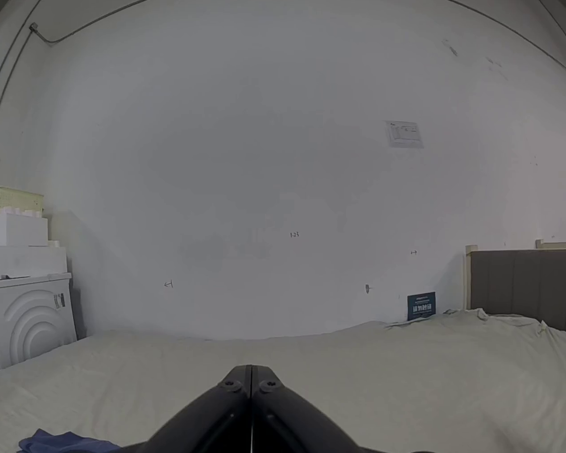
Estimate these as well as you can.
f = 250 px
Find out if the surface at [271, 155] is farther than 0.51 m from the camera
Yes.
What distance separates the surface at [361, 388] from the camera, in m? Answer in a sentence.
The camera's distance to the surface at [361, 388] comes out to 0.54 m.
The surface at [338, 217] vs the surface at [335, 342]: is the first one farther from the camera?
Yes.
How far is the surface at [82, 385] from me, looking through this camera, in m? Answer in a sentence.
Looking through the camera, the surface at [82, 385] is about 0.47 m away.
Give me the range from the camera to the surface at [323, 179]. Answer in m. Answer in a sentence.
Seen from the camera, the surface at [323, 179] lies at a depth of 1.22 m.
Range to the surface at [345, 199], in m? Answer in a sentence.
The photo places the surface at [345, 199] at a depth of 1.22 m.
